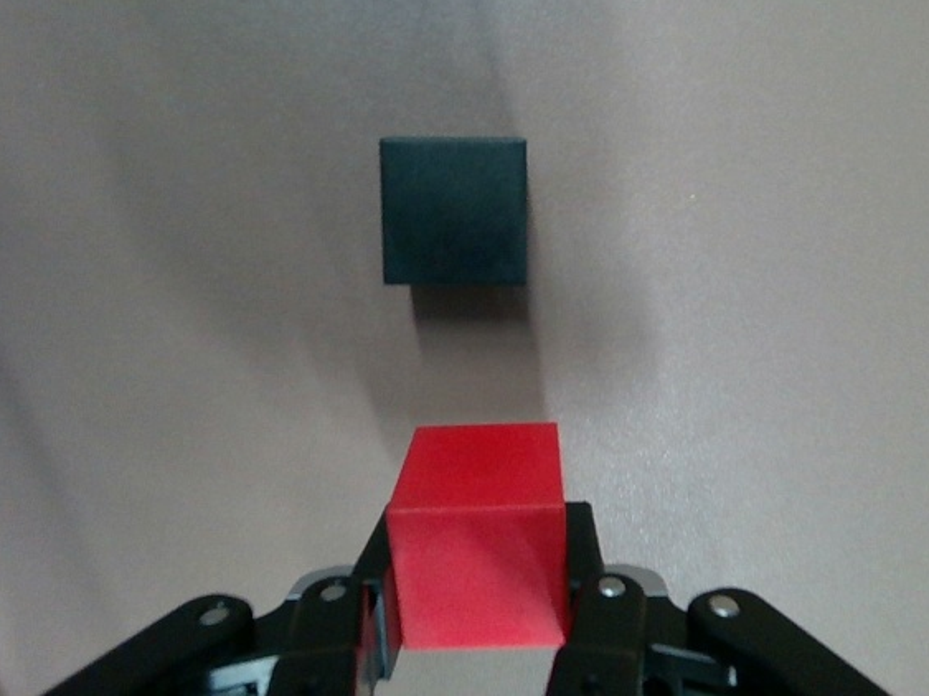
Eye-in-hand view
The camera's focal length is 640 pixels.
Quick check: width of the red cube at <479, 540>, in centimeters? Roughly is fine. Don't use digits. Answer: Four centimetres.
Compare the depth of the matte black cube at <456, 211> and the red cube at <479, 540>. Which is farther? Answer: The matte black cube.
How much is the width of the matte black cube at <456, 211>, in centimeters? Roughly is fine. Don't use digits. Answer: Three centimetres.
